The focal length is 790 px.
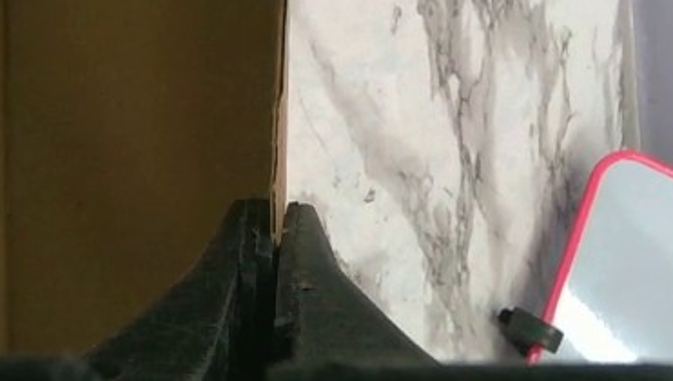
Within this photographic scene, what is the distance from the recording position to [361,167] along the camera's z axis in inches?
13.63

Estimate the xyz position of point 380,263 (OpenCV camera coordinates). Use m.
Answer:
(0.019, 0.033, 0.368)

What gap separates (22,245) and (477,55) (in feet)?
0.85

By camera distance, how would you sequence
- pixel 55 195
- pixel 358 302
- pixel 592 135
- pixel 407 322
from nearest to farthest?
pixel 358 302 → pixel 55 195 → pixel 407 322 → pixel 592 135

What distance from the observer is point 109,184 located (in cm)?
19.3

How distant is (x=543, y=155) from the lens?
1.580 ft

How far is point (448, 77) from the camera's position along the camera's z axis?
1.269 ft

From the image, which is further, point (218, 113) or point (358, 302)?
point (218, 113)

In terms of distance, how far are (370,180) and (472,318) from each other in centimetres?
13.3

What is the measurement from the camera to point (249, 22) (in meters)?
0.16

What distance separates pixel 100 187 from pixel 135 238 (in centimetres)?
1.6

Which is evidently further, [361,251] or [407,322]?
[407,322]

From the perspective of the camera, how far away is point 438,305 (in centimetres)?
41.5

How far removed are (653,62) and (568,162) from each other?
0.452 ft

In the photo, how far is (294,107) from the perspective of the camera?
12.06 inches

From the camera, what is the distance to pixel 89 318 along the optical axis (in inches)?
8.11

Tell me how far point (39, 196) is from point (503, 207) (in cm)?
29.7

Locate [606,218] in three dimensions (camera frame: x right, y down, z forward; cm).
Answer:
(16.2, 1.6, 48.4)

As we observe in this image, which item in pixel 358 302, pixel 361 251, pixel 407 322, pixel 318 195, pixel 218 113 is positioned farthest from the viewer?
pixel 407 322

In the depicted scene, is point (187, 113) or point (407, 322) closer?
point (187, 113)

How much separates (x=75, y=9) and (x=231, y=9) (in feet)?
0.17

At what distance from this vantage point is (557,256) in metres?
0.52

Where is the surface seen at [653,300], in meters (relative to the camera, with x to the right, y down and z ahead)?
(0.185, 0.063, 0.474)
